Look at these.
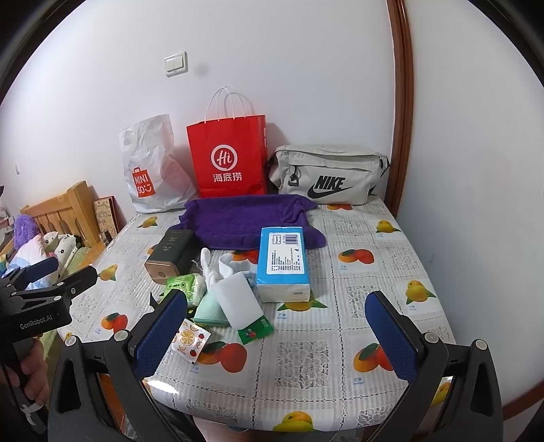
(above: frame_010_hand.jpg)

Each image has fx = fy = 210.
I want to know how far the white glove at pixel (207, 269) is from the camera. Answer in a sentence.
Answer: The estimated depth of the white glove at pixel (207, 269) from the camera is 348 millimetres.
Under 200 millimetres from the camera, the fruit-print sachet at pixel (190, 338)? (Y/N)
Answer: N
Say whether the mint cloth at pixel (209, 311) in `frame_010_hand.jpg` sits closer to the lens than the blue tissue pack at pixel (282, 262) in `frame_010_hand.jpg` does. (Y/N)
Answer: Y
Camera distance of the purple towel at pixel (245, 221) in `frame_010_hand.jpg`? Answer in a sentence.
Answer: The distance from the camera to the purple towel at pixel (245, 221) in `frame_010_hand.jpg` is 580 millimetres.
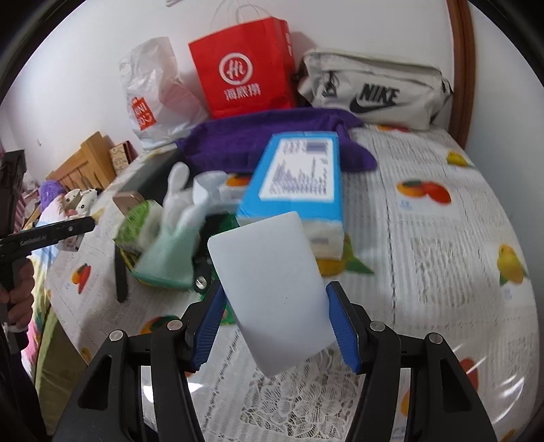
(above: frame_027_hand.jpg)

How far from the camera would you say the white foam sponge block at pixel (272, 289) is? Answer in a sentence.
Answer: The white foam sponge block at pixel (272, 289) is at a depth of 102 millimetres.
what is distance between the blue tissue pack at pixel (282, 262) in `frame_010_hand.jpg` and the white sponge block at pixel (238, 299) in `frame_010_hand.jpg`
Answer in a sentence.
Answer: The Euclidean distance from the blue tissue pack at pixel (282, 262) in `frame_010_hand.jpg` to the white sponge block at pixel (238, 299) in `frame_010_hand.jpg` measures 106 millimetres.
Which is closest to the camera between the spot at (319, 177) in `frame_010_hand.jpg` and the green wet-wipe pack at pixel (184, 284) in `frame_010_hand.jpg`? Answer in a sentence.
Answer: Of the spot at (319, 177) in `frame_010_hand.jpg` and the green wet-wipe pack at pixel (184, 284) in `frame_010_hand.jpg`, nearest the camera position is the green wet-wipe pack at pixel (184, 284) in `frame_010_hand.jpg`.
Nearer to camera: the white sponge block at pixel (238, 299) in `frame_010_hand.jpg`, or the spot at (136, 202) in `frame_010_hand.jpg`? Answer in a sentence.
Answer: The nearer to the camera, of the white sponge block at pixel (238, 299) in `frame_010_hand.jpg` and the spot at (136, 202) in `frame_010_hand.jpg`, is the white sponge block at pixel (238, 299) in `frame_010_hand.jpg`.
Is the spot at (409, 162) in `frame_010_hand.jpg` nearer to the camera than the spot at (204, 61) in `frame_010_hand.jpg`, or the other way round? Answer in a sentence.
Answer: When the spot at (204, 61) in `frame_010_hand.jpg` and the spot at (409, 162) in `frame_010_hand.jpg` are compared by distance to the camera, the closer is the spot at (204, 61) in `frame_010_hand.jpg`.
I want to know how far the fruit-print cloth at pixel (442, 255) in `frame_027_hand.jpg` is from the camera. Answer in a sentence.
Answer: The estimated depth of the fruit-print cloth at pixel (442, 255) in `frame_027_hand.jpg` from the camera is 165 millimetres.
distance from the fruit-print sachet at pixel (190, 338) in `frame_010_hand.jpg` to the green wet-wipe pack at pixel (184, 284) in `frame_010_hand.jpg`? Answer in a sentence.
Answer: Taking depth into account, the fruit-print sachet at pixel (190, 338) in `frame_010_hand.jpg` and the green wet-wipe pack at pixel (184, 284) in `frame_010_hand.jpg` are 92 millimetres apart.
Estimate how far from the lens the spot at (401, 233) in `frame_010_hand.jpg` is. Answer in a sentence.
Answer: The spot at (401, 233) in `frame_010_hand.jpg` appears at a camera distance of 514 millimetres.
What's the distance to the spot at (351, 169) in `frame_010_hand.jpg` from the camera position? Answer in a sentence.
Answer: The spot at (351, 169) in `frame_010_hand.jpg` lies at roughly 595 millimetres from the camera.
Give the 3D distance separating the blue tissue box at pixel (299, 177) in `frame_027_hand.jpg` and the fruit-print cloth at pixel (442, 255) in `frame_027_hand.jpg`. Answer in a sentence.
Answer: The vector from the blue tissue box at pixel (299, 177) in `frame_027_hand.jpg` to the fruit-print cloth at pixel (442, 255) in `frame_027_hand.jpg` has a length of 168 millimetres.
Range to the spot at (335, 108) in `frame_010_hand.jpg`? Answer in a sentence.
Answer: Looking through the camera, the spot at (335, 108) in `frame_010_hand.jpg` is about 611 millimetres away.
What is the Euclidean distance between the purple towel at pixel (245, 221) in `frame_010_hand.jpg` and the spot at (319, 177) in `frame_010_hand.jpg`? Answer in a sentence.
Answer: The actual distance between the purple towel at pixel (245, 221) in `frame_010_hand.jpg` and the spot at (319, 177) in `frame_010_hand.jpg` is close to 253 millimetres.
